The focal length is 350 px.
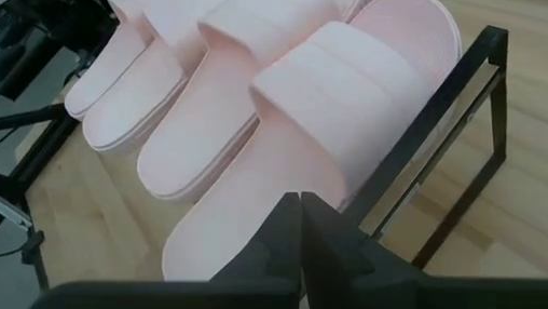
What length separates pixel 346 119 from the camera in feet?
0.59

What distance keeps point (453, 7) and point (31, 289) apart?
78.1 cm

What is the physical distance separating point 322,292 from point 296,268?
0.02 m

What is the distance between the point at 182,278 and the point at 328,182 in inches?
4.34

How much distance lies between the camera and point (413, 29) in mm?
217

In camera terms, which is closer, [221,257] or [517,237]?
[221,257]

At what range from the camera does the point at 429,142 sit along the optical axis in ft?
0.62

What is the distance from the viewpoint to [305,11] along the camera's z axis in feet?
0.75

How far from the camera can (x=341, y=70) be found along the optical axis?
0.19 m

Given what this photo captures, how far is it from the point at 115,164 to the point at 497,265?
1.902ft

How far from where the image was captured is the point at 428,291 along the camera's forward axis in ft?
0.13

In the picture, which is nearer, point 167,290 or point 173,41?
point 167,290

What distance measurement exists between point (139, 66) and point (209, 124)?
0.15 m

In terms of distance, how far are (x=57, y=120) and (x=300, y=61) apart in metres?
0.75

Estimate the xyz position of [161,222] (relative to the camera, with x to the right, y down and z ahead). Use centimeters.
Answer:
(-16.3, 9.7, 51.2)

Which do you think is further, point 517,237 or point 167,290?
point 517,237

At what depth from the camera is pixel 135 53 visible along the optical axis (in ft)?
1.25

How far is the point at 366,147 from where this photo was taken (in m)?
0.18

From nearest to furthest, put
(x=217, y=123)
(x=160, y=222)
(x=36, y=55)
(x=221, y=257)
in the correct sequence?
1. (x=221, y=257)
2. (x=217, y=123)
3. (x=160, y=222)
4. (x=36, y=55)

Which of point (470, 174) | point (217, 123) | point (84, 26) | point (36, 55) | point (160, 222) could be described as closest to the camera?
point (217, 123)

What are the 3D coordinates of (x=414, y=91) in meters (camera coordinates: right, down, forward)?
(0.075, -0.034, 0.187)

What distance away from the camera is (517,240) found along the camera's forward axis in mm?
287

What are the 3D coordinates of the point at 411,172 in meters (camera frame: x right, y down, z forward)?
(0.076, 0.010, 0.195)
